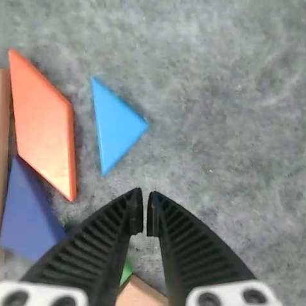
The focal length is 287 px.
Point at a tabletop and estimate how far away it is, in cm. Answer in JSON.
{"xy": [261, 95], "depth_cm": 13.9}
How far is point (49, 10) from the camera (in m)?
0.134
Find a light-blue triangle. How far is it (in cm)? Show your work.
Location: (115, 124)
Edge pixels: (96, 126), (145, 120)
Size in pixels = sqrt((145 - 96)**2 + (126 - 120)**2) = 49 px
Physical size ~ 2.3 cm
Distance from the camera = focal length * physical size / size in pixels = 287 * 2.3 / 49 = 13.5 cm
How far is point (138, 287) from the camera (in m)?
0.149
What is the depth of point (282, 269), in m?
0.155
